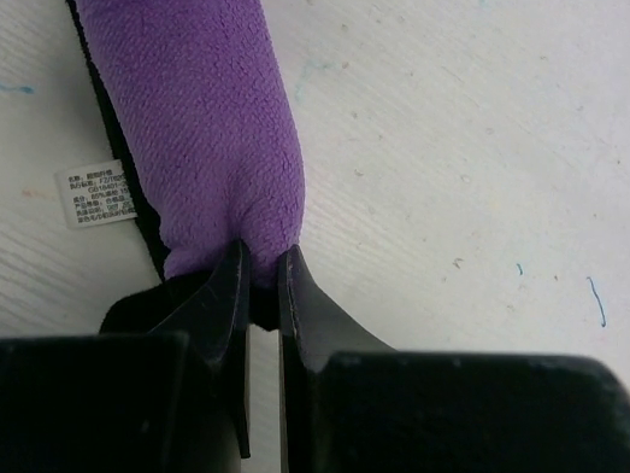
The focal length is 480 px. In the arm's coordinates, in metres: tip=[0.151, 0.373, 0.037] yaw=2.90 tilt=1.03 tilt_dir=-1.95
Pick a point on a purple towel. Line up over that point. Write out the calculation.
Purple towel: at (172, 19)
Going straight down, the gripper lands at: (248, 258)
Gap right in the image ≈ -0.031 m
Gap up in the image ≈ 0.064 m
Image right, in the arm's axes = (cos(yaw), sin(yaw)) = (cos(2.90), sin(2.90)) = (-0.971, 0.239)
Image up, in the arm's axes = (-sin(yaw), cos(yaw)) = (-0.239, -0.971)
Move = gap right * image right + gap up * image up = -0.031 * (-0.971, 0.239) + 0.064 * (-0.239, -0.971) = (0.015, -0.070) m
Goal = tip + move = (0.151, 0.373) + (0.015, -0.070) = (0.166, 0.303) m
Length of the move = sqrt(0.015^2 + (-0.070)^2) = 0.072 m
Already lined up (within 0.02 m)? 0.072 >= 0.02, so no
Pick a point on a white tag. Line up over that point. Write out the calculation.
White tag: at (95, 197)
Going straight down, the gripper lands at: (248, 258)
Gap right in the image ≈ -0.055 m
Gap up in the image ≈ 0.022 m
Image right, in the arm's axes = (cos(yaw), sin(yaw)) = (cos(2.90), sin(2.90)) = (-0.971, 0.239)
Image up, in the arm's axes = (-sin(yaw), cos(yaw)) = (-0.239, -0.971)
Move = gap right * image right + gap up * image up = -0.055 * (-0.971, 0.239) + 0.022 * (-0.239, -0.971) = (0.048, -0.035) m
Goal = tip + move = (0.151, 0.373) + (0.048, -0.035) = (0.199, 0.338) m
Length of the move = sqrt(0.048^2 + (-0.035)^2) = 0.059 m
Already lined up (within 0.02 m)? 0.059 >= 0.02, so no
